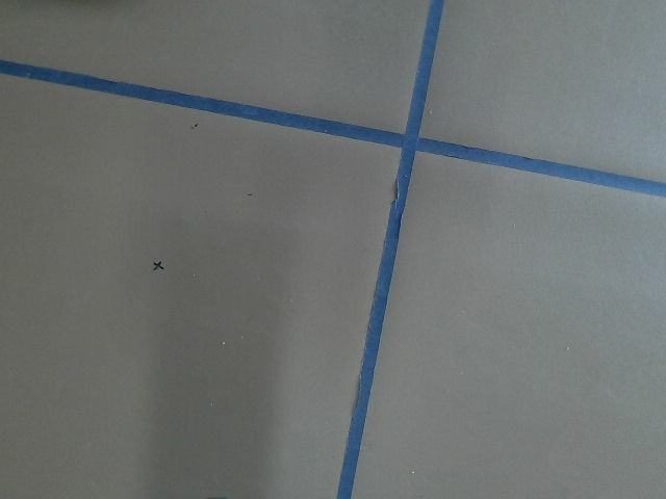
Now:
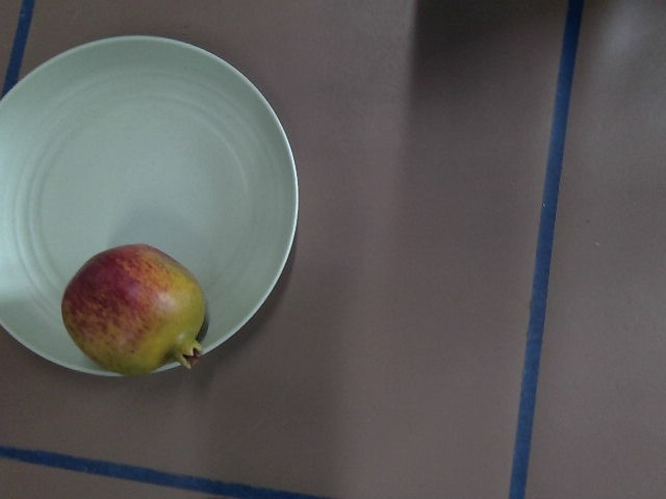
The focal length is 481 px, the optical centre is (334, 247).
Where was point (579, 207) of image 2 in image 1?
out of view
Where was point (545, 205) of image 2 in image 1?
out of view
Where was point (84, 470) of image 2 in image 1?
[25, 74]
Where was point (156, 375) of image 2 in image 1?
out of view
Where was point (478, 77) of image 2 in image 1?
out of view
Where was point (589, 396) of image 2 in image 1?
[488, 22]
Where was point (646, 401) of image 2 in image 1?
[538, 29]
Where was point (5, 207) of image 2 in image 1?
out of view
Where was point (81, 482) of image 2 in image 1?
[22, 85]
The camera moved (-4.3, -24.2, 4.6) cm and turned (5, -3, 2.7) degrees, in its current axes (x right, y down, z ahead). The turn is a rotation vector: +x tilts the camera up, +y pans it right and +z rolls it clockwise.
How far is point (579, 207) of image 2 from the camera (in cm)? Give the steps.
In image 1: out of view, so can't triangulate
Depth ~ 33.1 cm
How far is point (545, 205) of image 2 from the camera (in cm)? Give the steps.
In image 1: out of view, so can't triangulate
Depth ~ 33.2 cm
